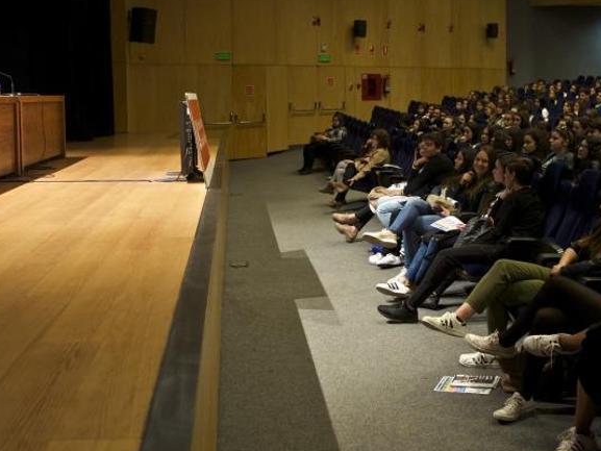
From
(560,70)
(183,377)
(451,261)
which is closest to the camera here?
(183,377)

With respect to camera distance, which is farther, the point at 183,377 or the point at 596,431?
the point at 596,431

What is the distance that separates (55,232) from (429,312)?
2.11m

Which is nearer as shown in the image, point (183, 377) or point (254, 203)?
point (183, 377)

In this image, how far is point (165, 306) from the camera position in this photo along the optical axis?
2919 millimetres

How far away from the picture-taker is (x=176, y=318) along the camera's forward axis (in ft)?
8.61

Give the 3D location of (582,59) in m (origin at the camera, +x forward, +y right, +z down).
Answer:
(22.45, 7.10, -4.17)

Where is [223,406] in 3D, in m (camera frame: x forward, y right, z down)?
(3.59, -0.31, 0.73)

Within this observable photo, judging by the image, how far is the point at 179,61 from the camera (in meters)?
13.8

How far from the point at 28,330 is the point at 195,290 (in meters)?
0.57

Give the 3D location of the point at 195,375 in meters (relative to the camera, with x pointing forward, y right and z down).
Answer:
(2.12, -0.25, 0.36)

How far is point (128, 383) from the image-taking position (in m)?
2.19

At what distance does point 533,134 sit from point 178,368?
17.1 ft

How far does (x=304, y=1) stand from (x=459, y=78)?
15.6 ft

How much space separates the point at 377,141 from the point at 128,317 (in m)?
5.93

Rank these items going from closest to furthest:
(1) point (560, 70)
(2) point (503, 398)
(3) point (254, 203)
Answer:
(2) point (503, 398) < (3) point (254, 203) < (1) point (560, 70)

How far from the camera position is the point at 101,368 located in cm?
231

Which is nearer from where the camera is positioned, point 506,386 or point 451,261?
point 506,386

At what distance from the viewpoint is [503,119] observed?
388 inches

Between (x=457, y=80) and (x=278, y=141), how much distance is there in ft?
17.6

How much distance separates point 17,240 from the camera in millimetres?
4118

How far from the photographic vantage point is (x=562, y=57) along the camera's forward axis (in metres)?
22.1

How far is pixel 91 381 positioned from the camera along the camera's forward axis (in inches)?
87.1
